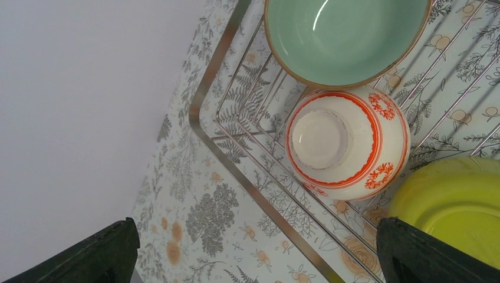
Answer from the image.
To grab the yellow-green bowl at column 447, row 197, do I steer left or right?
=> Right
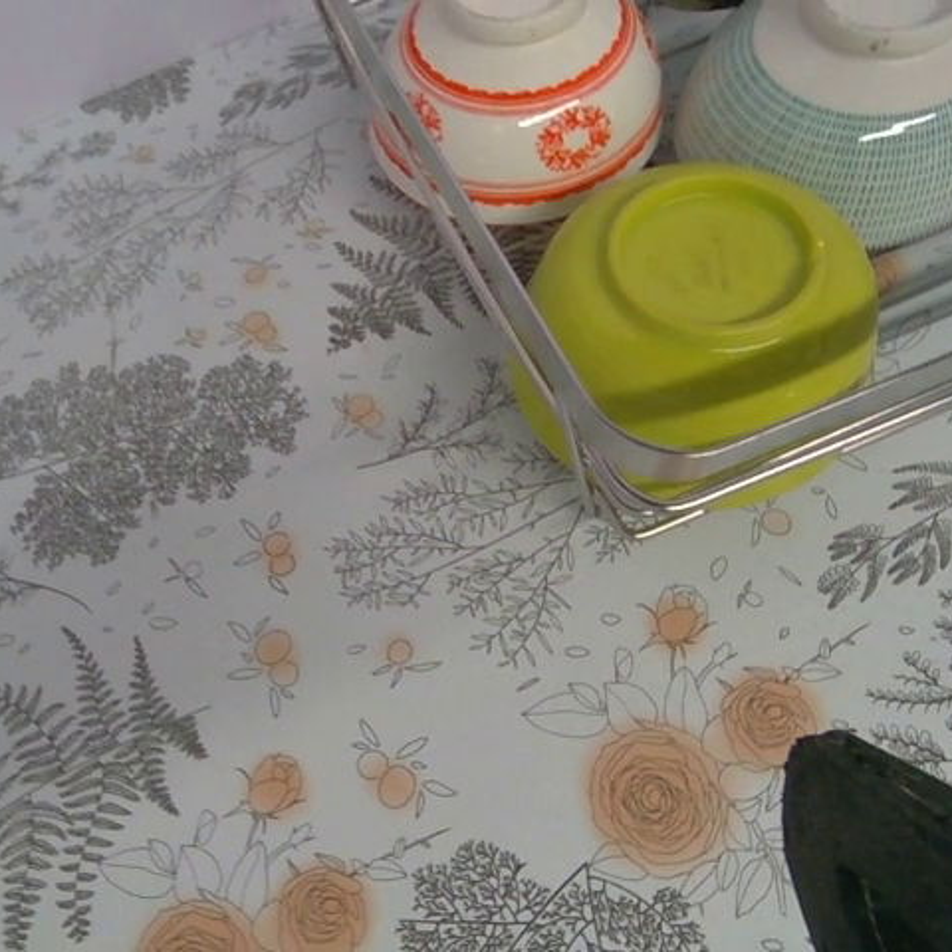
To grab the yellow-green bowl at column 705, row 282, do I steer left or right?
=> Right
